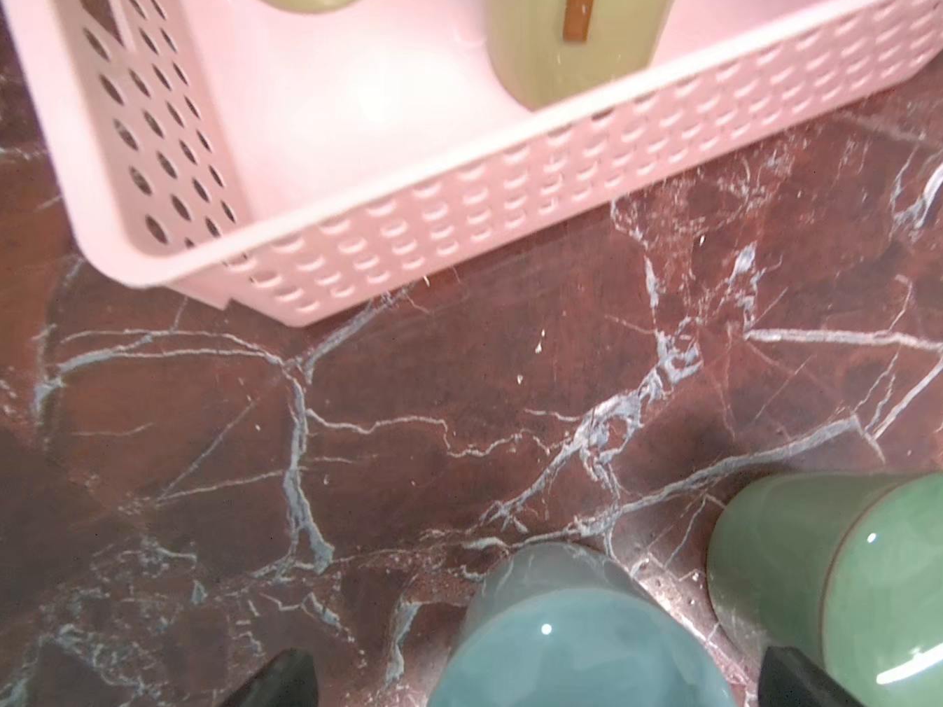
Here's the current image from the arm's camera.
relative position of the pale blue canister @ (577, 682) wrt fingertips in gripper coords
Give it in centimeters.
0.9 centimeters right / 1.1 centimeters down / 0.4 centimeters forward
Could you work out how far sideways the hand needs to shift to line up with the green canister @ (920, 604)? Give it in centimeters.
9.2 centimeters right
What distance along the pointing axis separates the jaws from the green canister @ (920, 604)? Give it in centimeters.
about 1.7 centimeters
